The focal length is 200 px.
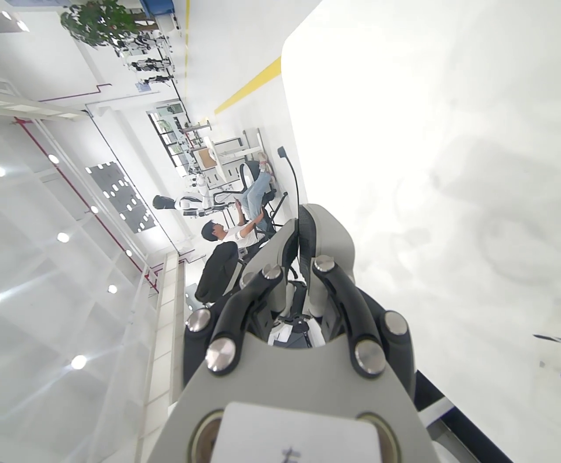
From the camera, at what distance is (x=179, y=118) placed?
17.762 ft

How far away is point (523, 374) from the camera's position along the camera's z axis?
20.2 cm

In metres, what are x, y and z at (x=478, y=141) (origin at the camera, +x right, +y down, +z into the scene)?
(0.152, -0.063, 0.164)

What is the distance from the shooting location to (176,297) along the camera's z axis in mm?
5268

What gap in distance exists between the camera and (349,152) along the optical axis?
0.988 ft

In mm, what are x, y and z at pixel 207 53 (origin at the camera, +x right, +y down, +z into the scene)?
(-1401, -2525, 3035)

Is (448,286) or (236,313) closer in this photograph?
(236,313)

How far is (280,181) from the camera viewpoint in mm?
2466

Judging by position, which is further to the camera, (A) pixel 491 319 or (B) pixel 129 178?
(B) pixel 129 178

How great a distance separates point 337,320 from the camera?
75 mm

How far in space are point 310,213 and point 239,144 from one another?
3.526 meters

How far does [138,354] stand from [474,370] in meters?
5.874

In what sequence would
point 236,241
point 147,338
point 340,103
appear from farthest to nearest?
1. point 147,338
2. point 236,241
3. point 340,103

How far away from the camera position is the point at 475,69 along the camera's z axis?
0.148m

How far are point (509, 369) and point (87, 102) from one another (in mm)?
7264

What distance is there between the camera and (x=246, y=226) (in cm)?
234.2

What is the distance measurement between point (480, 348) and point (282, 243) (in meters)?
0.301
